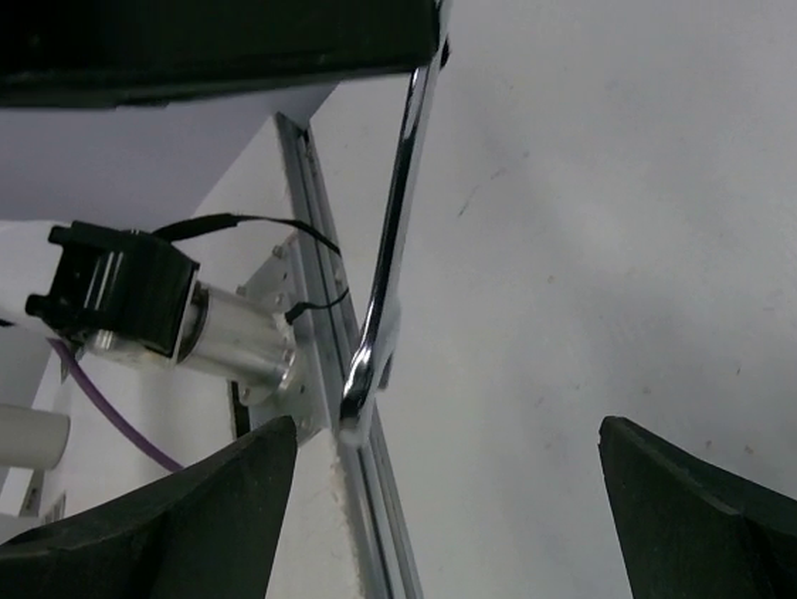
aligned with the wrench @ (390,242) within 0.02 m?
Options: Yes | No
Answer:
No
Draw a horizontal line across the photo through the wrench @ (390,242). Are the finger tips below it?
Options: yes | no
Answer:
yes
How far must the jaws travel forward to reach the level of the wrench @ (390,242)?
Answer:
0.02 m
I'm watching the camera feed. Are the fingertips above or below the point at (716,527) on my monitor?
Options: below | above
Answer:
above
